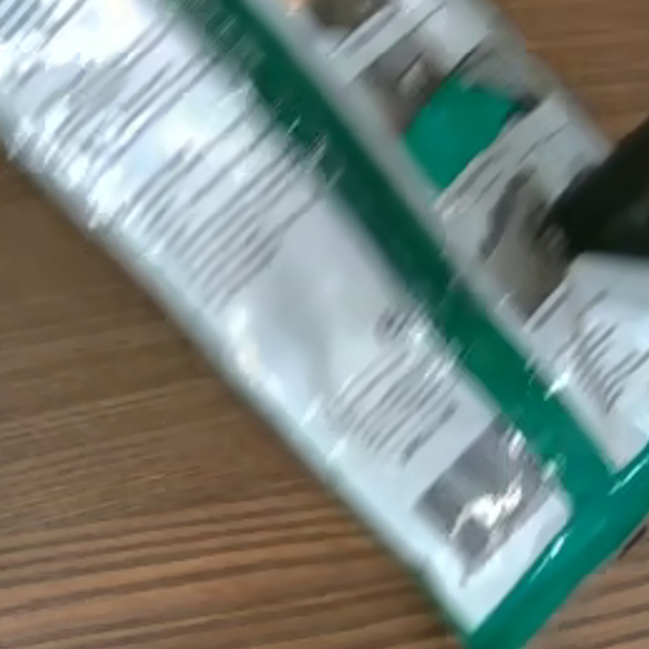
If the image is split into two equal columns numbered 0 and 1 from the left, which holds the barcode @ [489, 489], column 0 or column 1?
Column 1.

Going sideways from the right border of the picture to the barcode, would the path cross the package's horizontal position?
No.

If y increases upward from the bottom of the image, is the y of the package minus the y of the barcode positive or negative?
Positive.

